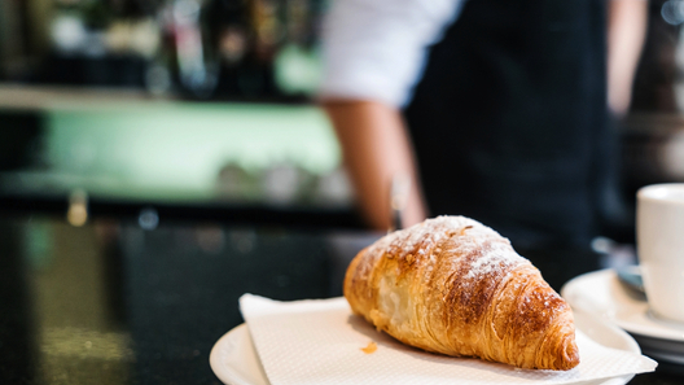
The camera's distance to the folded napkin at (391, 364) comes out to 45.3 cm.
